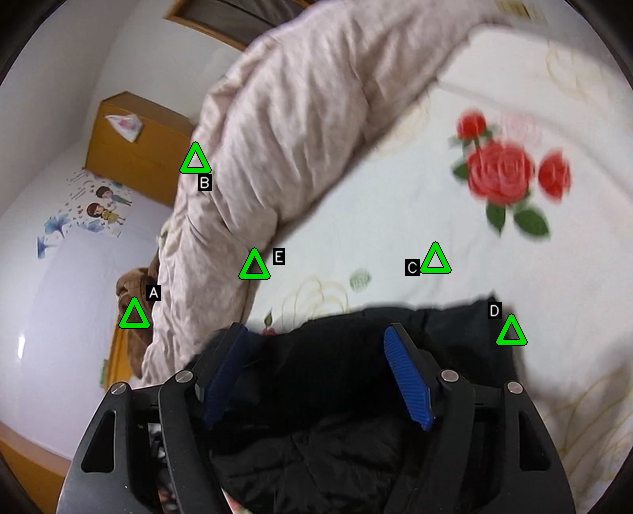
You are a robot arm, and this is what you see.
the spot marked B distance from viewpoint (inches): 23.9
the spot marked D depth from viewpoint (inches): 6.5
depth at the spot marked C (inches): 10.2
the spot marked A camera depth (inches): 28.1
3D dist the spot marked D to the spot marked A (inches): 40.3
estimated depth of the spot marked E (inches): 26.3
